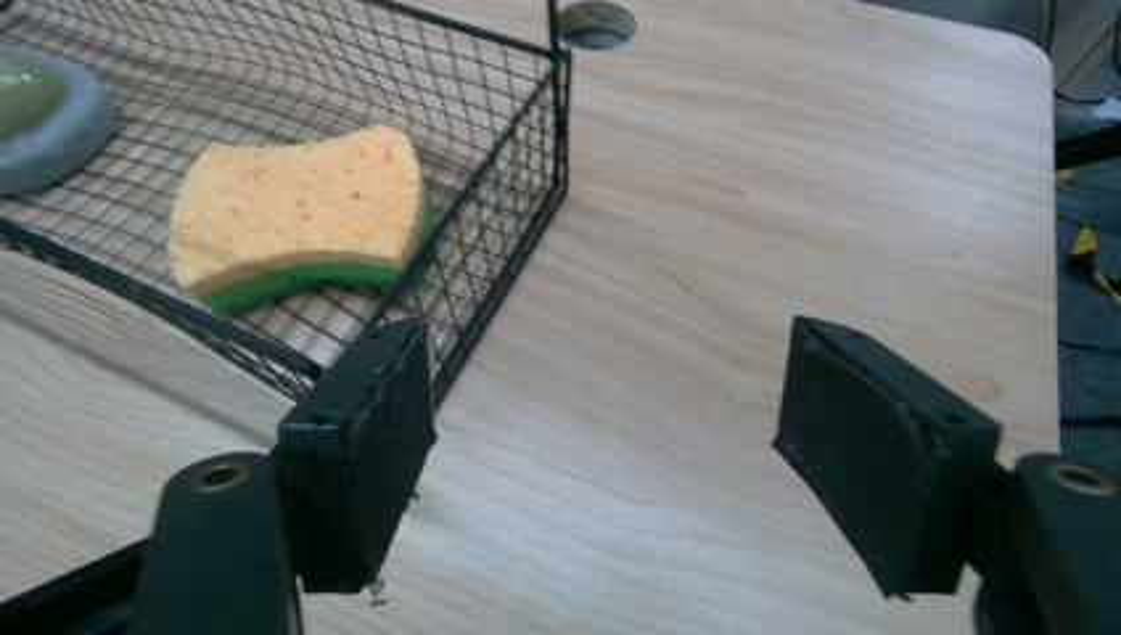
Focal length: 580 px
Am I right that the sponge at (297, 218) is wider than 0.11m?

nope

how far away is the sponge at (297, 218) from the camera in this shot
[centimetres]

22.9cm

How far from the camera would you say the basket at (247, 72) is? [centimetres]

31.7cm

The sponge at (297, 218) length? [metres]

0.101m

